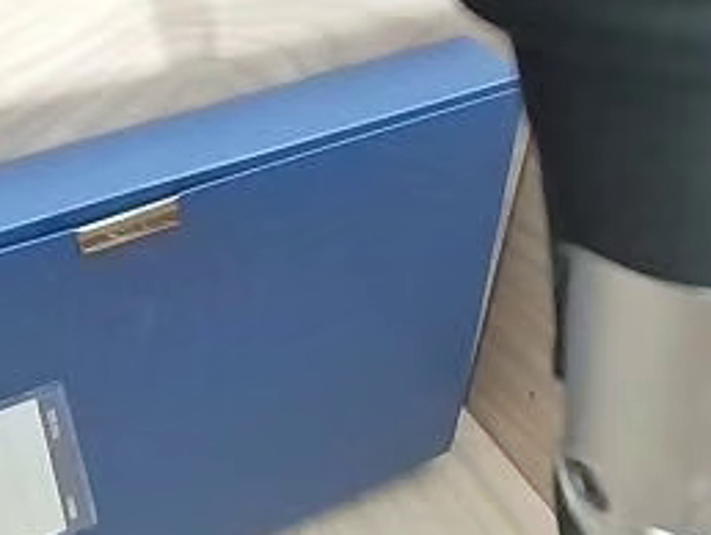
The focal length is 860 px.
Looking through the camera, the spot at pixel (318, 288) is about 0.33 m away.
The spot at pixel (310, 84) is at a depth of 0.32 m.
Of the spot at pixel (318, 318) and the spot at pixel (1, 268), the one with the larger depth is the spot at pixel (318, 318).
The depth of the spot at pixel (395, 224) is 0.33 m.
